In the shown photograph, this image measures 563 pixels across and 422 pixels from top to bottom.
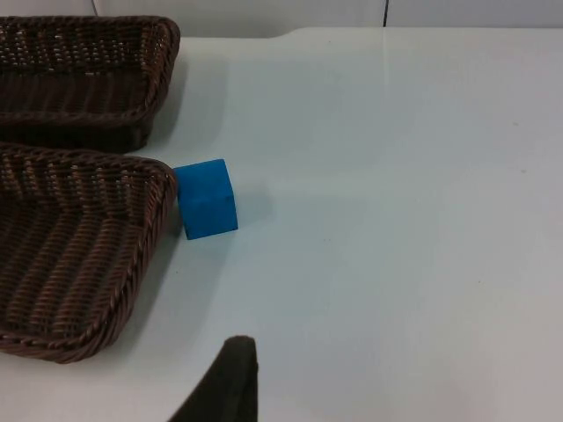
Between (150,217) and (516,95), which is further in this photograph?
(516,95)

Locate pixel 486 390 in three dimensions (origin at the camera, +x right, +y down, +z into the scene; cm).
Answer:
(15.1, 12.1, 39.8)

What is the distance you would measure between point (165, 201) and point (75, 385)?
158 millimetres

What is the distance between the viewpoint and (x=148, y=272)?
1.570 ft

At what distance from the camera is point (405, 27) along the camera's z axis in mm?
726

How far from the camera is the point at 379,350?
1.384 feet

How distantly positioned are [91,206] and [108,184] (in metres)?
0.033

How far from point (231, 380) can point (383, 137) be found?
522 millimetres

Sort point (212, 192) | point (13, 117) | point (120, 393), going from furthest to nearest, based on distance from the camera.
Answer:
point (13, 117)
point (212, 192)
point (120, 393)

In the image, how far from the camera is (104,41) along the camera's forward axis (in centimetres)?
63.6

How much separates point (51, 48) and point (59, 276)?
12.72 inches

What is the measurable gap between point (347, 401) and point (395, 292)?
10.6 centimetres

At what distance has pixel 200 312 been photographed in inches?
17.72

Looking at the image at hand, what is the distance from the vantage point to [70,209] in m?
0.509

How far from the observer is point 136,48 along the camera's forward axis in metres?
0.638

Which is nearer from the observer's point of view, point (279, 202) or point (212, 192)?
point (212, 192)

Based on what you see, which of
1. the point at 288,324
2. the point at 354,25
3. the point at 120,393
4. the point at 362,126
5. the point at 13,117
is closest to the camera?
the point at 120,393

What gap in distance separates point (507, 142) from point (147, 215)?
378 mm

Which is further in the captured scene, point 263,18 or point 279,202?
point 263,18

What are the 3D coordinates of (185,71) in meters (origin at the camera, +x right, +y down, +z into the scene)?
(-0.119, -0.195, 0.678)

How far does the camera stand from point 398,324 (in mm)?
436

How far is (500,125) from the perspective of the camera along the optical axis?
0.590 metres

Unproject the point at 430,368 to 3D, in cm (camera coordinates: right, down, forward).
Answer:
(11.5, 10.9, 41.1)
